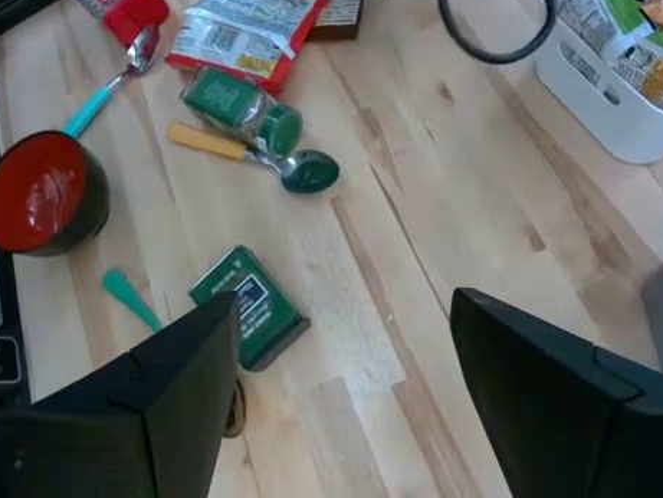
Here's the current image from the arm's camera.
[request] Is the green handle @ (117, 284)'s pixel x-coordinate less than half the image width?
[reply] Yes.
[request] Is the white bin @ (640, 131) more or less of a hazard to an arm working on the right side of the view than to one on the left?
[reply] More.
